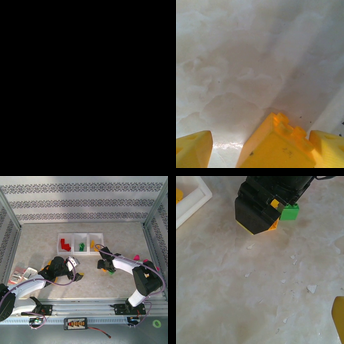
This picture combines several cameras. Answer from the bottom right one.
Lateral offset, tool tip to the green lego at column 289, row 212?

right: 7.5 cm

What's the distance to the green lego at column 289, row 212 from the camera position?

about 30.9 cm

